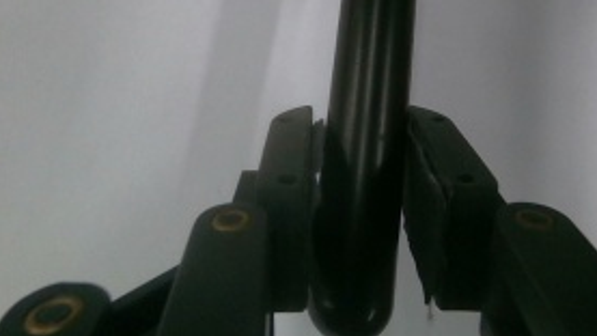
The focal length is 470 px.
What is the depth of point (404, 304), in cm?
14.6
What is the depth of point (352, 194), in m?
0.09
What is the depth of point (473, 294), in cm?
7.8
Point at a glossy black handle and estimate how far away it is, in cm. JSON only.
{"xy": [358, 205], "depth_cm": 9.0}
